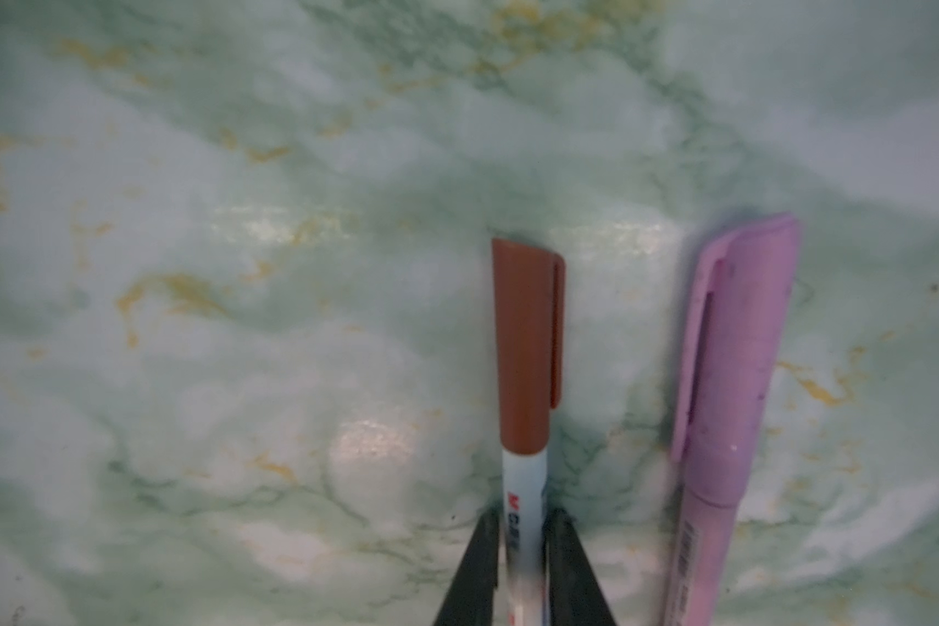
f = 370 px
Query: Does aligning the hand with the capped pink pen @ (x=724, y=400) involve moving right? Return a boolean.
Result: true
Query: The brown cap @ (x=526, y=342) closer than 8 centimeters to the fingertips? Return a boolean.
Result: true
